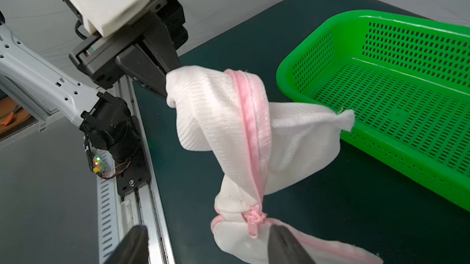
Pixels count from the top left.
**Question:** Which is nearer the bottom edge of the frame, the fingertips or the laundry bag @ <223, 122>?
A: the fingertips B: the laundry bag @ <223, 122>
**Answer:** A: the fingertips

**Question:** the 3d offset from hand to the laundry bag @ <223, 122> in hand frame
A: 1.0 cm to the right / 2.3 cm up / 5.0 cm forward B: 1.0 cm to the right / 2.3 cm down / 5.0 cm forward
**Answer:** A: 1.0 cm to the right / 2.3 cm up / 5.0 cm forward

